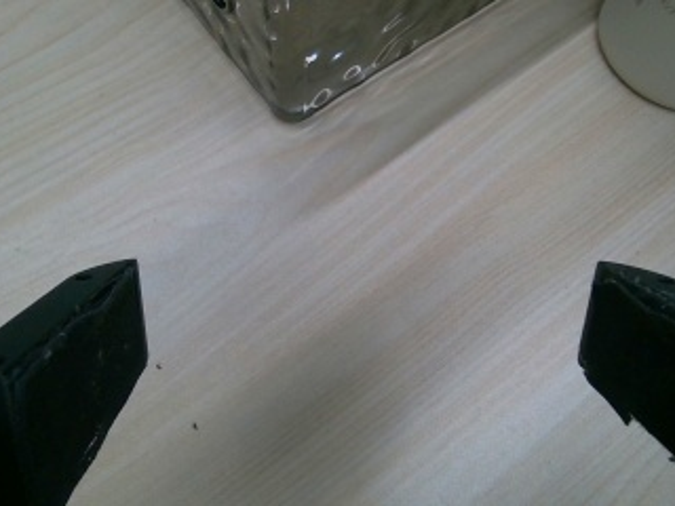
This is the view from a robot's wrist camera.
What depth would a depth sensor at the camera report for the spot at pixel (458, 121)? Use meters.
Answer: 0.197 metres
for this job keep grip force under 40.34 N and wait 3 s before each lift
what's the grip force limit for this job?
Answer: 40.34 N
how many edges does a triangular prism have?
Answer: a triangular prism has nine edges.
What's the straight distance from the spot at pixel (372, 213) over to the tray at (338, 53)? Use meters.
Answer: 0.060 metres
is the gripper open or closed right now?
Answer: open, with nothing held
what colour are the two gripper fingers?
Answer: black
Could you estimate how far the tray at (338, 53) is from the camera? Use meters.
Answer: 0.165 metres
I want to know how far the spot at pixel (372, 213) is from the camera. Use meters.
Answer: 0.181 metres
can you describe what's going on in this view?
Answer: a gripper's two dark fingers reach in from the left and right over a pale wood-grain surface. at the top there's the corner of a shiny, rippled see-through container, and part of a rounded off-white object shows at the top right. a couple of tiny dark specks sit on the surface near the left finger.
